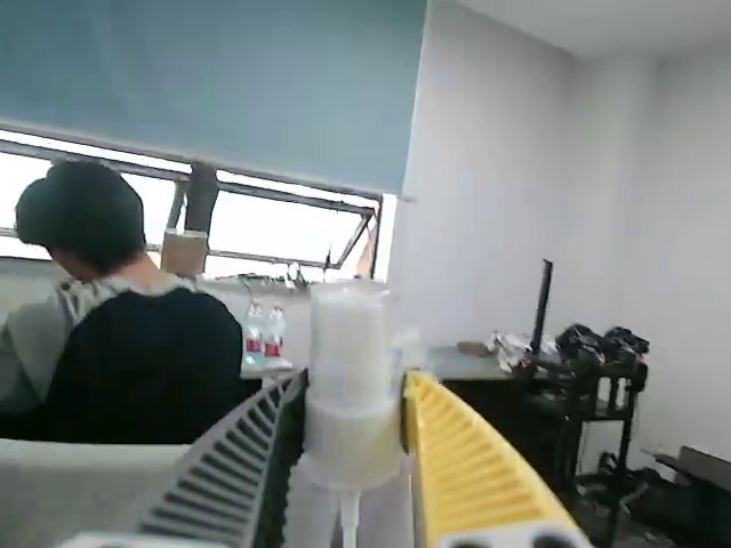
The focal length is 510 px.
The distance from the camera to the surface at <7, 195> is 1.85 meters.
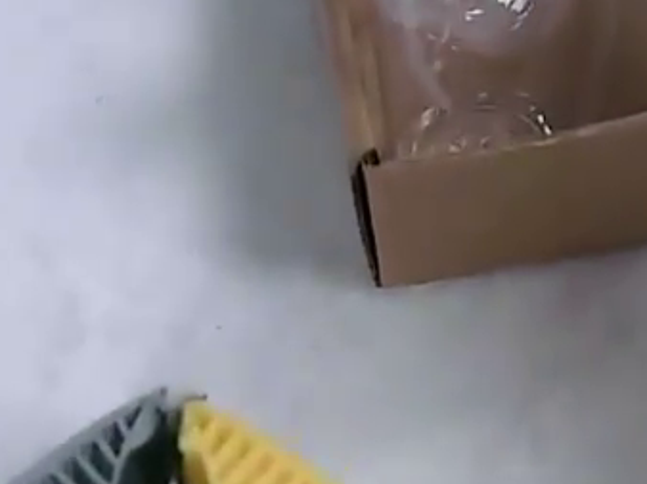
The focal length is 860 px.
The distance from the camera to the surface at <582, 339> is 0.18 meters.
